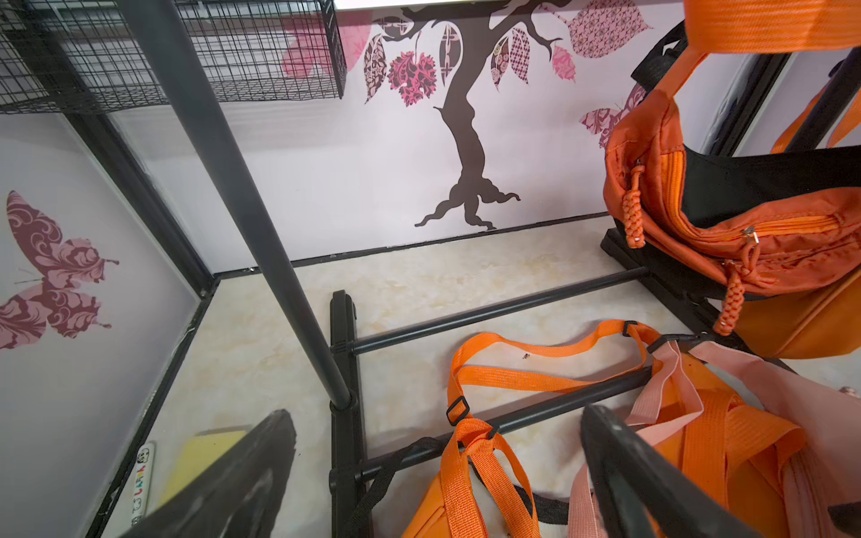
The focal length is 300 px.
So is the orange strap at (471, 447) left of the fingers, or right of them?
right
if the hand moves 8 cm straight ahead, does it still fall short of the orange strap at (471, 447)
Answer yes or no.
yes
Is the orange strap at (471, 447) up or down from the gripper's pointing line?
down
